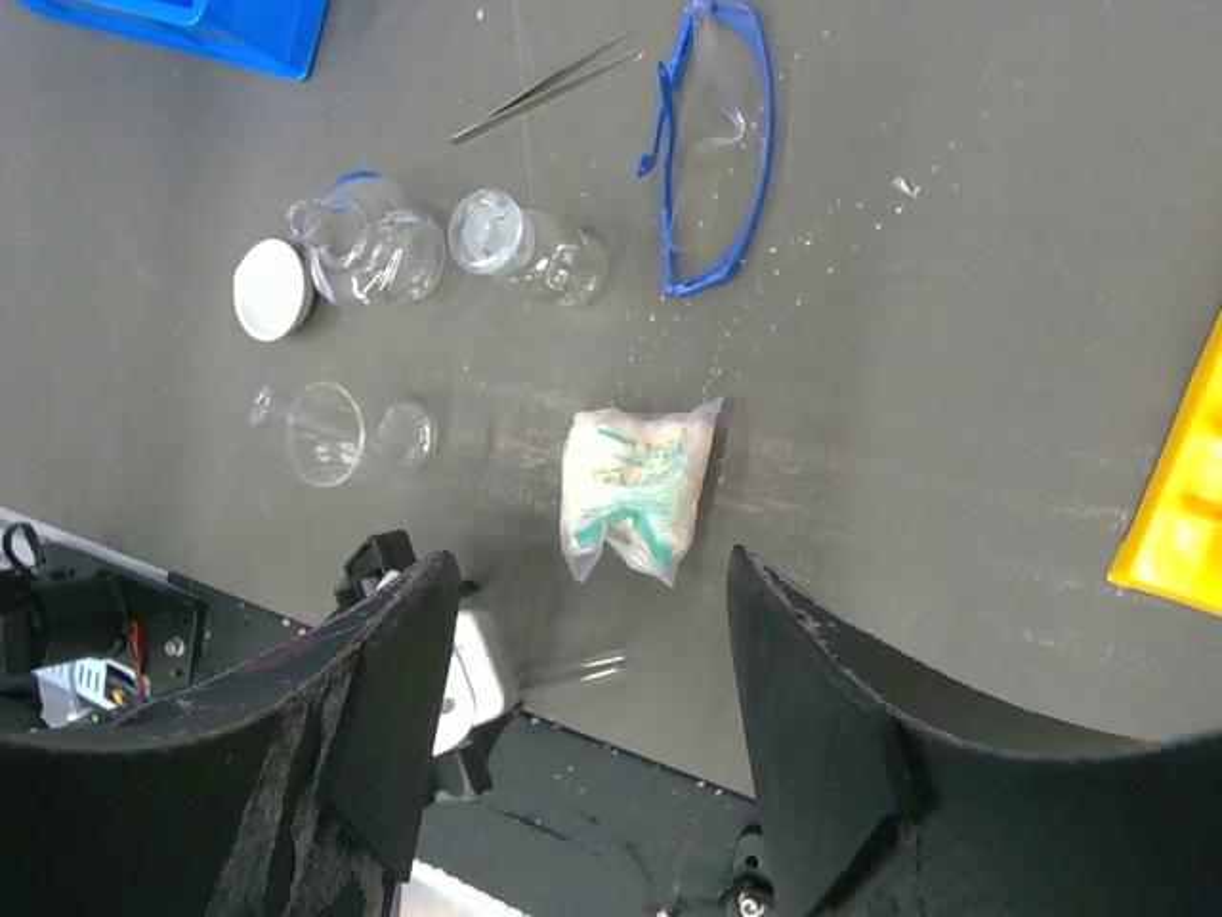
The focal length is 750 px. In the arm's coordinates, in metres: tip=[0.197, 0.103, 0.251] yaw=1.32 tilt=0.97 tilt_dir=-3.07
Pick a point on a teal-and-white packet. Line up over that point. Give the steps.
Teal-and-white packet: at (640, 488)
Where the gripper would land: (803, 519)
Error right in the image: about -0.072 m
Error up in the image: about 0.015 m
Image right, in the arm's axes = (cos(yaw), sin(yaw)) = (cos(1.32), sin(1.32)) = (0.248, 0.969)
Image up, in the arm's axes = (-sin(yaw), cos(yaw)) = (-0.969, 0.248)
Move = error right * image right + error up * image up = -0.072 * (0.248, 0.969) + 0.015 * (-0.969, 0.248) = (-0.032, -0.066) m
New position = tip + move = (0.197, 0.103) + (-0.032, -0.066) = (0.165, 0.037) m
Distance to move = sqrt((-0.032)^2 + (-0.066)^2) = 0.073 m
Lined up before the move (within 0.02 m)? 0.073 >= 0.02, so no
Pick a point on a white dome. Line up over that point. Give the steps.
White dome: at (272, 287)
Where the gripper would land: (803, 519)
Error right in the image: about -0.342 m
Error up in the image: about 0.146 m
Image right, in the arm's axes = (cos(yaw), sin(yaw)) = (cos(1.32), sin(1.32)) = (0.248, 0.969)
Image up, in the arm's axes = (-sin(yaw), cos(yaw)) = (-0.969, 0.248)
Move = error right * image right + error up * image up = -0.342 * (0.248, 0.969) + 0.146 * (-0.969, 0.248) = (-0.226, -0.295) m
New position = tip + move = (0.197, 0.103) + (-0.226, -0.295) = (-0.029, -0.192) m
Distance to move = sqrt((-0.226)^2 + (-0.295)^2) = 0.372 m
Lined up before the move (within 0.02 m)? 0.372 >= 0.02, so no
